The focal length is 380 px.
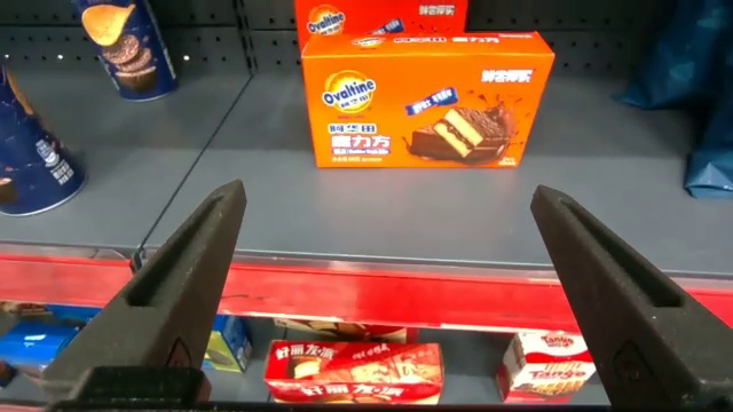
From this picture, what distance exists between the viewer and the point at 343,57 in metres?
0.25

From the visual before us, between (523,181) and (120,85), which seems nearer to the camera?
(523,181)

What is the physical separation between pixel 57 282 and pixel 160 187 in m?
0.10

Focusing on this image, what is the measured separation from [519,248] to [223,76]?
15.43 inches

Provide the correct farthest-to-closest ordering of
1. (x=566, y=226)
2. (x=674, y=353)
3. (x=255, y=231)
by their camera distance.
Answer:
(x=255, y=231), (x=566, y=226), (x=674, y=353)

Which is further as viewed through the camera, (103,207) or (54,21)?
(54,21)

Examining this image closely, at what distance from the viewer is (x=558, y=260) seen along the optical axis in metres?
0.11

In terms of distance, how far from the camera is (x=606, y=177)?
0.970 ft

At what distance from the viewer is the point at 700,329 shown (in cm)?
7.1

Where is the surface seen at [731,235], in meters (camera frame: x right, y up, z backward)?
(0.245, -0.020, -0.249)

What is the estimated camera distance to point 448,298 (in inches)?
9.61

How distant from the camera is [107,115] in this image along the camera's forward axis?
405 millimetres

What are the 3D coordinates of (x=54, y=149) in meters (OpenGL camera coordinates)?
(-0.246, 0.044, -0.293)

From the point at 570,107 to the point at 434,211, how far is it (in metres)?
0.21

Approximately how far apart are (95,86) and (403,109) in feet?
1.33

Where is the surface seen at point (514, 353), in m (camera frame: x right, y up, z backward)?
(0.200, -0.198, -0.498)

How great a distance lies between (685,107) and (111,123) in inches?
22.59

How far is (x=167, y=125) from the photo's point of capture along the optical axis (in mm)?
382

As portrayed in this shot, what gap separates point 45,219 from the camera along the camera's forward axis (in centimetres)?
29.3

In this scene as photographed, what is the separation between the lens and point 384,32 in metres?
0.37

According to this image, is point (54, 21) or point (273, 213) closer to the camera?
point (273, 213)

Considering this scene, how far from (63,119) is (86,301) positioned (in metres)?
0.23

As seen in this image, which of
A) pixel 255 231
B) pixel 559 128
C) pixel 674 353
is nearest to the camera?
pixel 674 353
